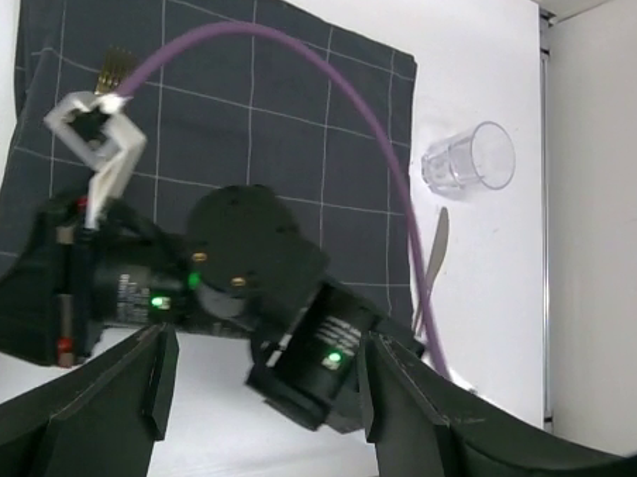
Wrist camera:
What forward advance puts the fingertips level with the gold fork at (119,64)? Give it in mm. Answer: Roughly 397 millimeters
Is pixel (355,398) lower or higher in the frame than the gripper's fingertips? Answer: Lower
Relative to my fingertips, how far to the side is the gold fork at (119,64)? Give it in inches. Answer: Left: 6.0 inches
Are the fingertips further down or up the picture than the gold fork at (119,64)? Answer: Down
